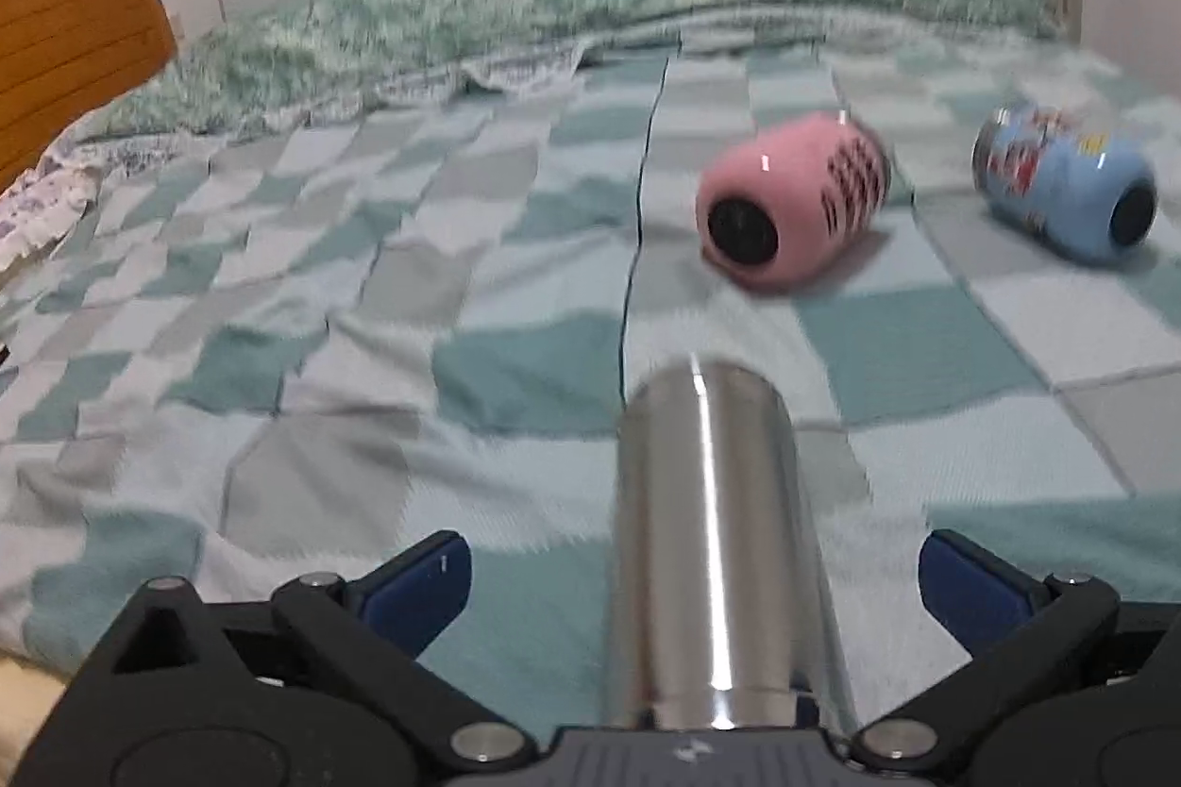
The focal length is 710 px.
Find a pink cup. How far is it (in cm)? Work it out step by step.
Position in the image: (785, 199)
Edge pixels: (741, 144), (842, 252)
Apparent span = sqrt((842 - 741)^2 + (252 - 144)^2) = 148 px
Real span ≈ 8.0 cm
Depth = focal length * real span / apparent span = 710 * 8.0 / 148 = 38.4 cm
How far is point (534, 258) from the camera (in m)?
0.43
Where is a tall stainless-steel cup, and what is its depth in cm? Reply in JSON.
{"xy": [723, 621], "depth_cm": 15.6}
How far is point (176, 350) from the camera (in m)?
0.40
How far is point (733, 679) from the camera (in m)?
0.14
